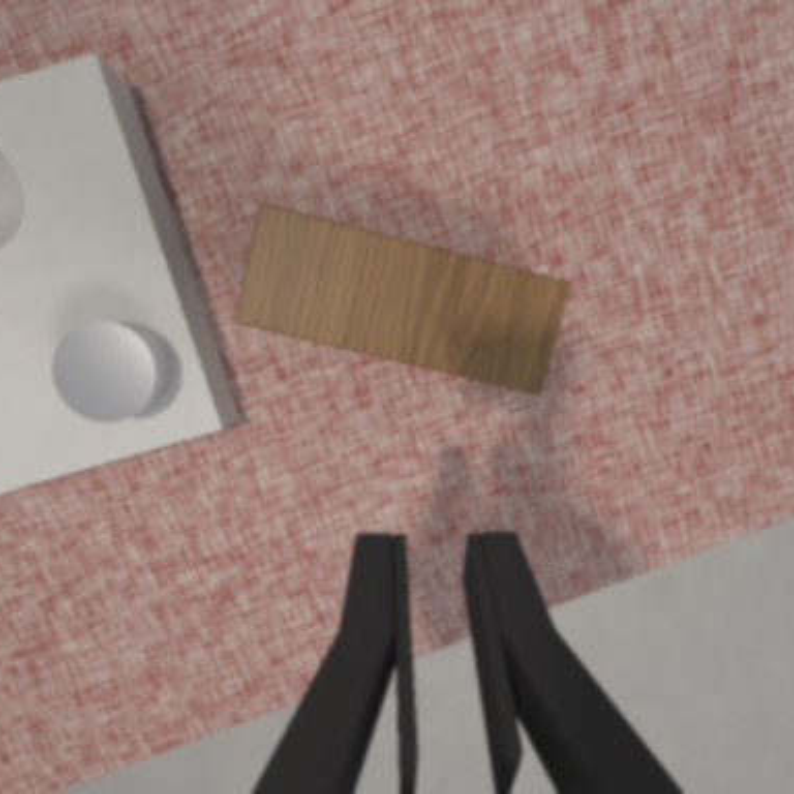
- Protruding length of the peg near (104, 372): 17 mm
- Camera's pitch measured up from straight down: 9°
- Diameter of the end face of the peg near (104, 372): 34 mm
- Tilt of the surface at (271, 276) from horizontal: 0°
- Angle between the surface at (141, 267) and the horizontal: 0°
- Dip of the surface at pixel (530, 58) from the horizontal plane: 0°
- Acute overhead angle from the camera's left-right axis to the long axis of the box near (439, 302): 14°
